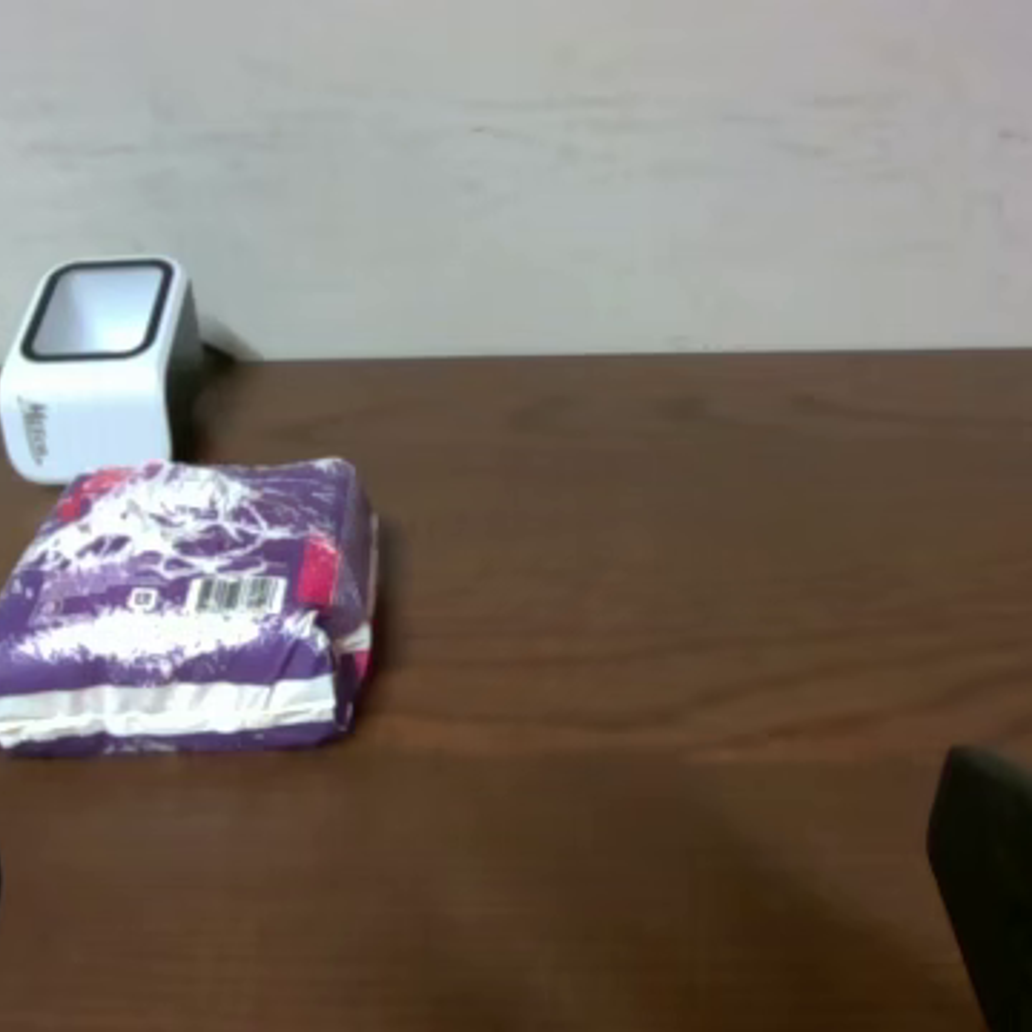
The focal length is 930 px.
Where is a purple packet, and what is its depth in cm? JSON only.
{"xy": [170, 640], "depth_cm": 30.0}
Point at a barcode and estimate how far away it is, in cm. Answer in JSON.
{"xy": [222, 597], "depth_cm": 30.9}
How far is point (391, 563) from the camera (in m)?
0.421
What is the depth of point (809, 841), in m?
0.285
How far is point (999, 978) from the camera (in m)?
0.084
